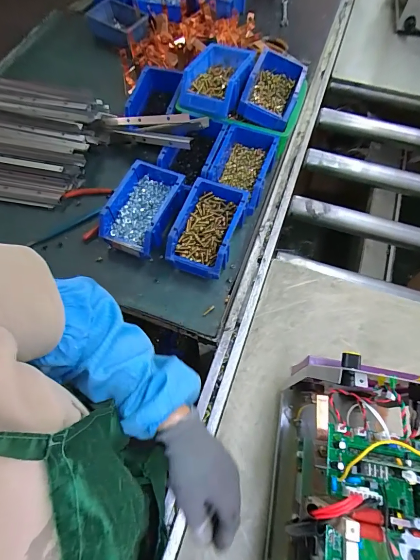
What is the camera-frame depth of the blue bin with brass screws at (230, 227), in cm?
56.5
